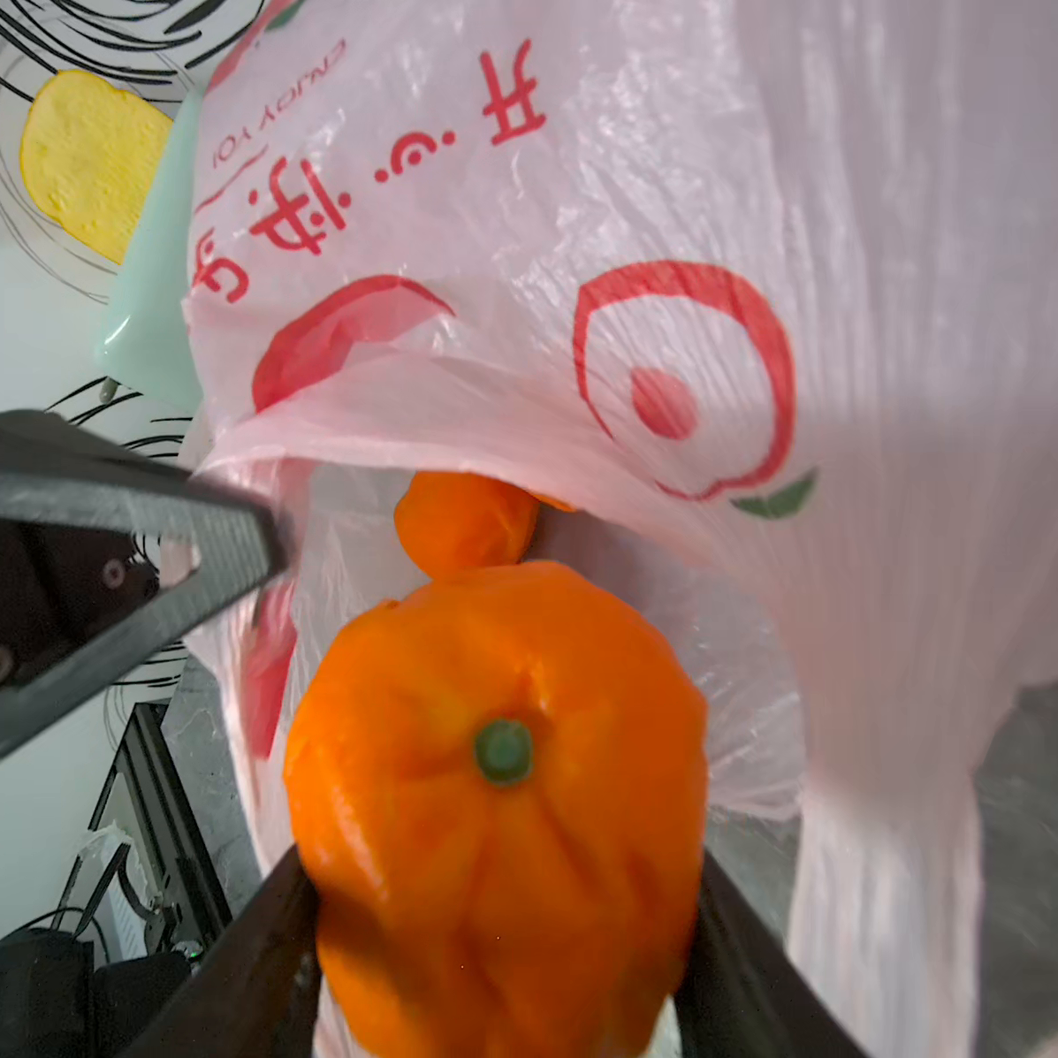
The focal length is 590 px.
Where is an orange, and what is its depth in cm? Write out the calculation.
Position in the image: (497, 798)
Edges: (291, 811), (704, 811)
Apparent size = 704 - 291 = 413 px
Actual size ≈ 5.1 cm
Distance from the camera = focal length × actual size / apparent size = 590 × 5.1 / 413 = 7.3 cm
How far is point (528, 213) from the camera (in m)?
0.130
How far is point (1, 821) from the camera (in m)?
0.606
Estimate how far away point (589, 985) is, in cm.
6.6
